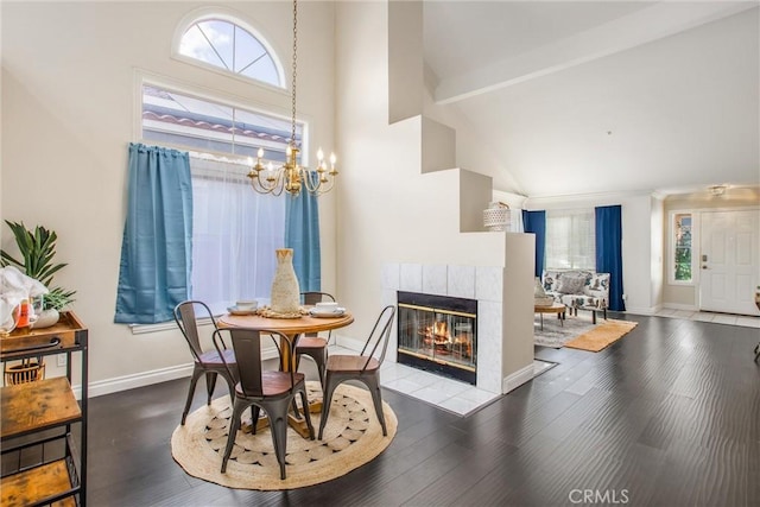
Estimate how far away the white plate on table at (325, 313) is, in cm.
274.0
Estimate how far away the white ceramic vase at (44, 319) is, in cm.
210.2
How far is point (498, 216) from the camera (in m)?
3.676
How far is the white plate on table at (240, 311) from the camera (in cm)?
282.4
